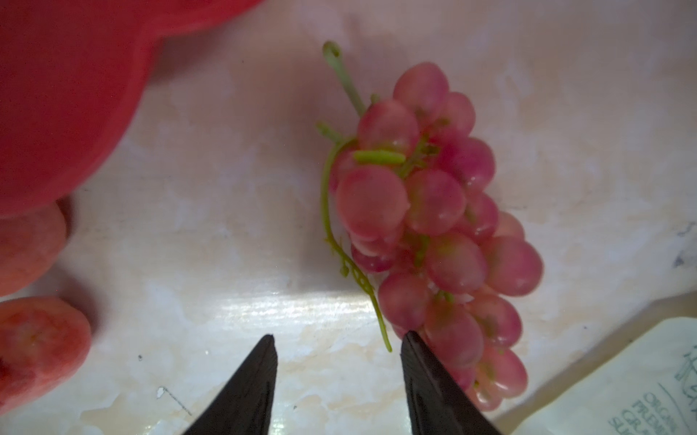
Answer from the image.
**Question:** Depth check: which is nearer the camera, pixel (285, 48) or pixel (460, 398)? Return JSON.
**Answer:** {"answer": "pixel (460, 398)"}

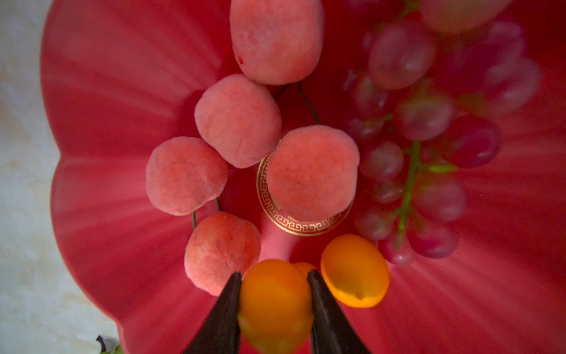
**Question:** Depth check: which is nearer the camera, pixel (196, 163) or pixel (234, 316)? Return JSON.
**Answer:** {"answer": "pixel (234, 316)"}

